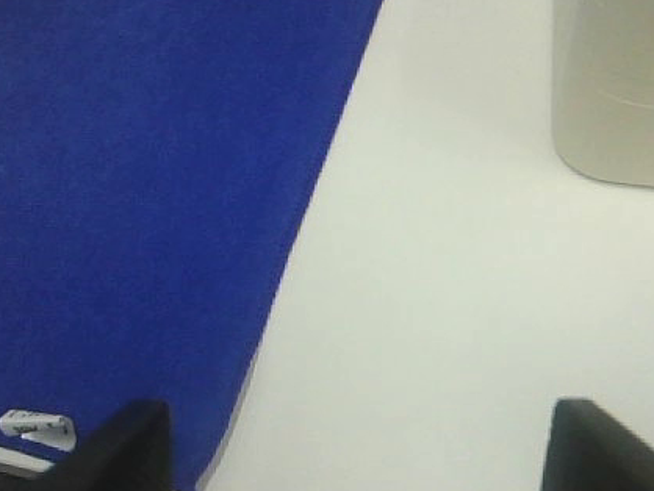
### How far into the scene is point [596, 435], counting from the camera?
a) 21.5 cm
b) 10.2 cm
b) 10.2 cm

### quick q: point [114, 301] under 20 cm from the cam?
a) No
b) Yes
a) No

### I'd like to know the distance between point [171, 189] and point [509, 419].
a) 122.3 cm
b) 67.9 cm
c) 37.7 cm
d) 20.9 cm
d) 20.9 cm

